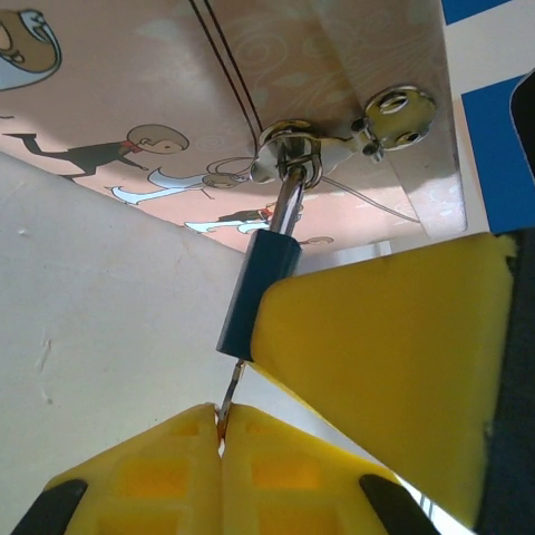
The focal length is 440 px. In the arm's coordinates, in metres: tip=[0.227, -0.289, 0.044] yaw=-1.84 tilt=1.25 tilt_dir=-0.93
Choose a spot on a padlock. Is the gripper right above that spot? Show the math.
Padlock: pixel (258, 292)
Going straight down, the gripper lands at: (106, 433)
Gap right in the picture ~ -0.016 m (as if seen from straight overhead; perspective puts the point's pixel right of the landing spot)
Gap up in the picture ~ 0.023 m
Picture right, in the arm's axes = (cos(yaw), sin(yaw)) = (cos(-1.84), sin(-1.84)) = (-0.266, -0.964)
Picture up, in the arm's axes = (-sin(yaw), cos(yaw)) = (0.964, -0.266)
Move = gap right * picture right + gap up * picture up = -0.016 * (-0.266, -0.964) + 0.023 * (0.964, -0.266) = (0.026, 0.009) m
Goal = tip + move = (0.227, -0.289) + (0.026, 0.009) = (0.253, -0.280) m
Distance to move = sqrt(0.026**2 + 0.009**2) = 0.028 m
Lined up (within 0.02 m)? 0.028 >= 0.02, so no
